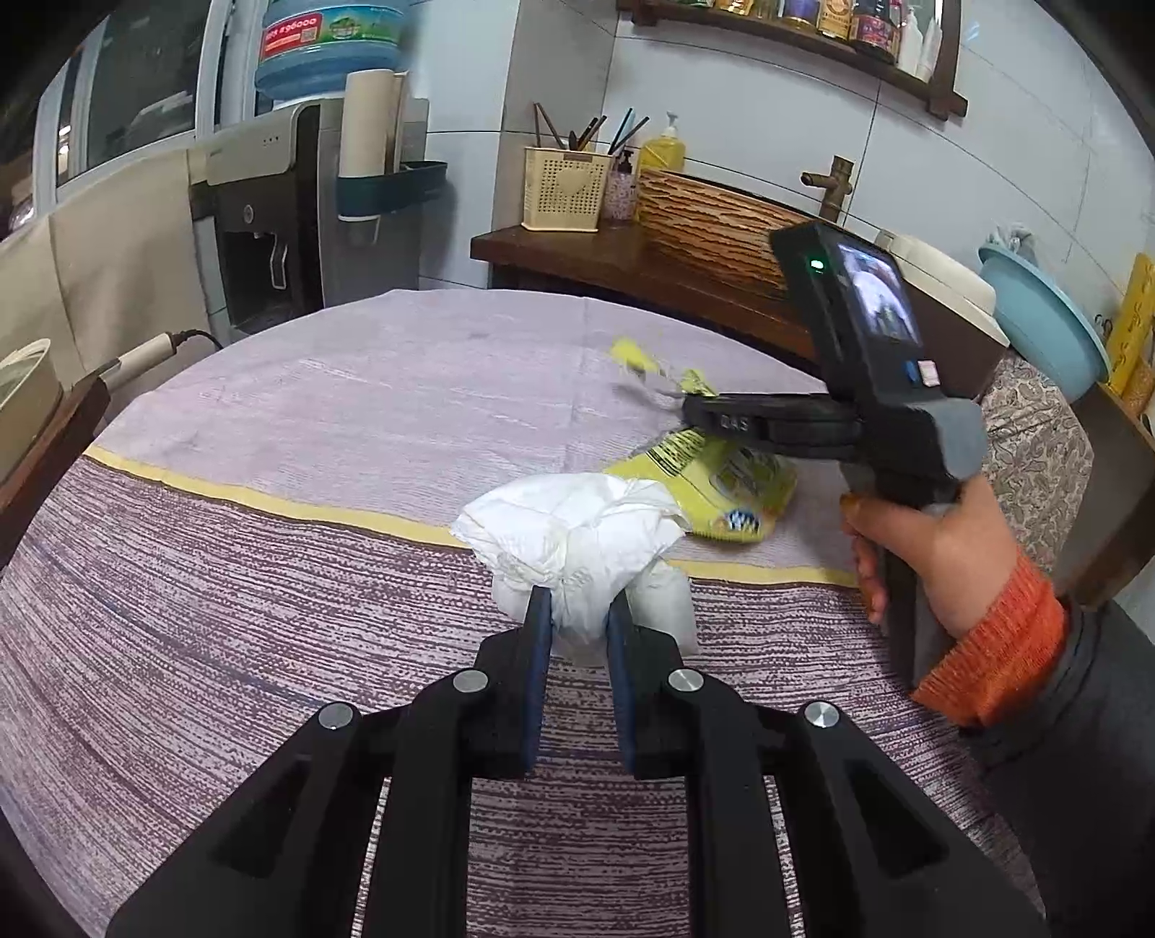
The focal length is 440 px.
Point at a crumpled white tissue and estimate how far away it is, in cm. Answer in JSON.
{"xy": [577, 534], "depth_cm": 11.7}
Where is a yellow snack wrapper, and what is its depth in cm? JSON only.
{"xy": [722, 483], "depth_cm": 23.9}
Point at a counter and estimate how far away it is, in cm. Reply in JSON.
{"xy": [253, 577], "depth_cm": 15.8}
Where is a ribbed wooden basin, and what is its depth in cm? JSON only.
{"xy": [714, 224], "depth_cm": 49.9}
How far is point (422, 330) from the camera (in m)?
0.325
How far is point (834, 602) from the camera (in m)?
0.200
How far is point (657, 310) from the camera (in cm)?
58.1
